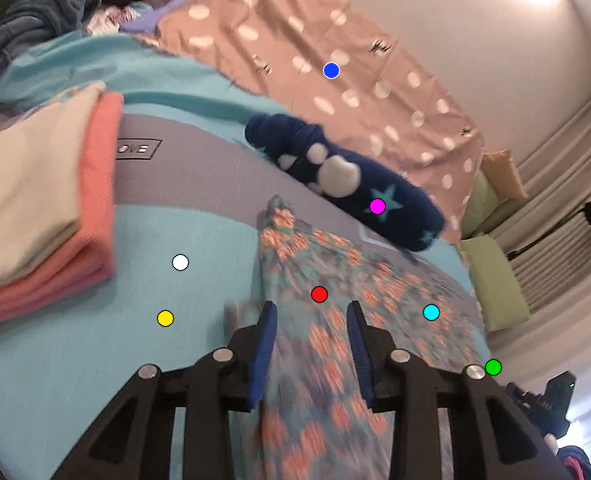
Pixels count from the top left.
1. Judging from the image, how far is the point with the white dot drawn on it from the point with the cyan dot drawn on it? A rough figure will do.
Approximately 30 cm.
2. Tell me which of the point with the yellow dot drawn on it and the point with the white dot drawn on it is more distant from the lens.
The point with the white dot drawn on it.
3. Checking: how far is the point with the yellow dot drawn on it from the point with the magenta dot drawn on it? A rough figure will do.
Approximately 32 cm.
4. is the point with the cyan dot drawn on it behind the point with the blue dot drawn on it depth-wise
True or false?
False.
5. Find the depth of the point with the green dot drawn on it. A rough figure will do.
Approximately 97 cm.
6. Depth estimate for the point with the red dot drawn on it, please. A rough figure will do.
Approximately 20 cm.
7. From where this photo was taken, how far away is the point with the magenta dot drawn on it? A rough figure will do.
Approximately 37 cm.
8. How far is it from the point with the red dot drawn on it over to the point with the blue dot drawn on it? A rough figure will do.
Approximately 79 cm.
